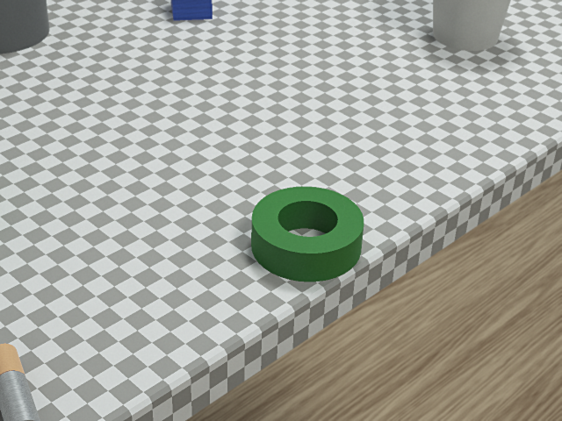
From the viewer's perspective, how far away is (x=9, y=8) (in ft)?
2.260

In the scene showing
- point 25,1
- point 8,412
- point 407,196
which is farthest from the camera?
point 25,1

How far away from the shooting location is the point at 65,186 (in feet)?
1.890

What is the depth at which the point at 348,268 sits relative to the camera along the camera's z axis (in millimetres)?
520

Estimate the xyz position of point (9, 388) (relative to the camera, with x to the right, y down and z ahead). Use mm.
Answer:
(-118, 77, 428)

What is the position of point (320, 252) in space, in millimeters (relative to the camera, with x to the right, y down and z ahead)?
(20, 21, 503)

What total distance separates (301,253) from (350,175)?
4.17 inches

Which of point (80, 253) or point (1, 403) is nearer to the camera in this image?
point (1, 403)

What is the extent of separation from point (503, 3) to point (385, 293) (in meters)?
1.121

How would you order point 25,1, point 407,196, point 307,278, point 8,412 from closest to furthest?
point 8,412
point 307,278
point 407,196
point 25,1

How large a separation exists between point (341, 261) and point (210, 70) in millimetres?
236

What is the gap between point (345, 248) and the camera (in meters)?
0.509

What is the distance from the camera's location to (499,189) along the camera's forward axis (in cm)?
60.3

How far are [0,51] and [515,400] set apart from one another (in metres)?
1.136

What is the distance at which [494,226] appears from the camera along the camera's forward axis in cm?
196.4

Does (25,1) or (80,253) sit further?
(25,1)

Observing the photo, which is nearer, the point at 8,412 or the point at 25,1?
the point at 8,412

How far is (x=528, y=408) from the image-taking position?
157.7cm

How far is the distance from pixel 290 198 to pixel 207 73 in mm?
185

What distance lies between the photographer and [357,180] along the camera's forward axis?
0.591 meters

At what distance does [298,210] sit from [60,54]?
0.260m

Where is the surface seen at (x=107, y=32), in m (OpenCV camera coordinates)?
(-0.129, -0.133, 0.738)

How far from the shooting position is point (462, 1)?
706mm
